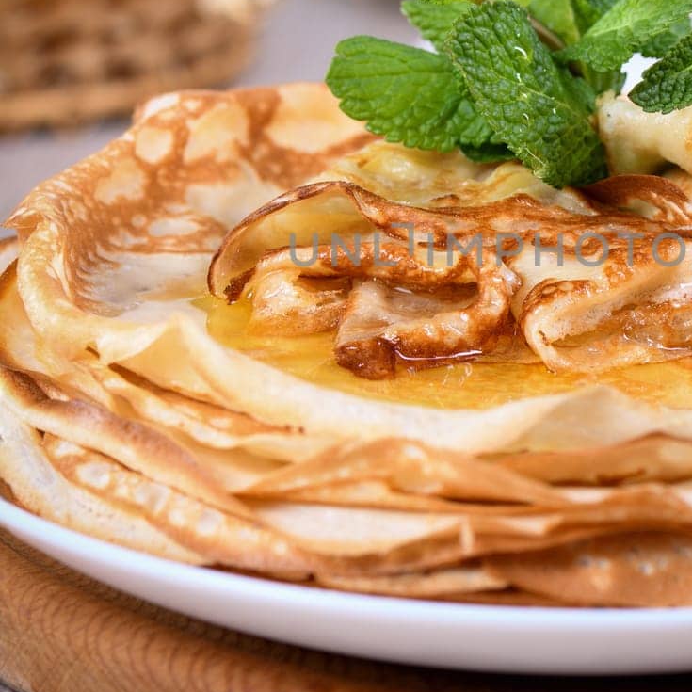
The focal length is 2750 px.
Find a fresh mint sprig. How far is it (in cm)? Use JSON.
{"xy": [587, 45], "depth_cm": 51.7}
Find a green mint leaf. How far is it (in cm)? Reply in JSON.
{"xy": [526, 96], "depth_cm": 50.2}
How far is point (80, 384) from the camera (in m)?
0.473
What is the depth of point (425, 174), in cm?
53.3
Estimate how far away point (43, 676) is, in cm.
46.4
